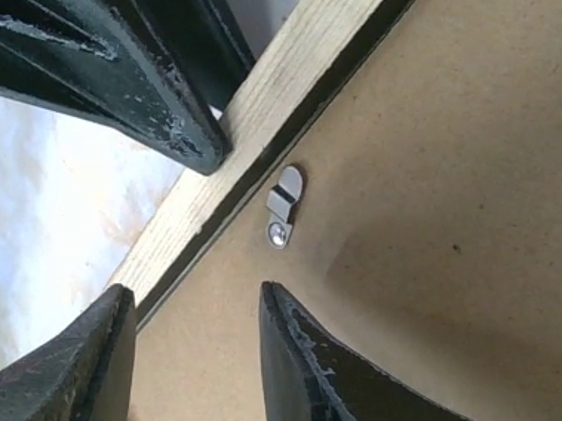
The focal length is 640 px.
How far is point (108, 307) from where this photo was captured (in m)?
0.119

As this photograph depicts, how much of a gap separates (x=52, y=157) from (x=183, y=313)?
107 mm

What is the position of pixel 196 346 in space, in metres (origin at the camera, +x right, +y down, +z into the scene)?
(-0.025, 0.040, 0.190)

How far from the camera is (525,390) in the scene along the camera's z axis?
119 mm

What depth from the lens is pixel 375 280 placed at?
0.453ft

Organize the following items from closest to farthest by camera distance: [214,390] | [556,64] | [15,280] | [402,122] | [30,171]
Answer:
[556,64] < [402,122] < [214,390] < [30,171] < [15,280]

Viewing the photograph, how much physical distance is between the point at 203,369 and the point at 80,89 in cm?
9.0

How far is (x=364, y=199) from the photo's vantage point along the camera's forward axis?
0.137 metres

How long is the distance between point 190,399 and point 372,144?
0.354ft

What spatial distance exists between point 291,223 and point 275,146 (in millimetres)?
19

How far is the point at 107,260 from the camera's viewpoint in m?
0.240

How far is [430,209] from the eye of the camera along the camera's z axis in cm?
12.6

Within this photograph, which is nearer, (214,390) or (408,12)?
(408,12)

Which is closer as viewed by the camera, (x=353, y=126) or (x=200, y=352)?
(x=353, y=126)

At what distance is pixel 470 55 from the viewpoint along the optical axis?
4.50 inches

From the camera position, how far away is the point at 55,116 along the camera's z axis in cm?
24.8

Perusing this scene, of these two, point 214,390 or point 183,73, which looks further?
point 214,390

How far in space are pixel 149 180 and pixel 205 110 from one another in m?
0.074

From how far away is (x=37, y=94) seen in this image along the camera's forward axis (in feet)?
0.491

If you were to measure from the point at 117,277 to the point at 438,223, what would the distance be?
0.393 ft

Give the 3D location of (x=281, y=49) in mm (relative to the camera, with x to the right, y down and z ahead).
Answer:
(0, -33, 134)

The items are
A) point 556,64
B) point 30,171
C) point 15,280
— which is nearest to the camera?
point 556,64

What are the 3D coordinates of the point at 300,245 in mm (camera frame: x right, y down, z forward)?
(4, 8, 152)
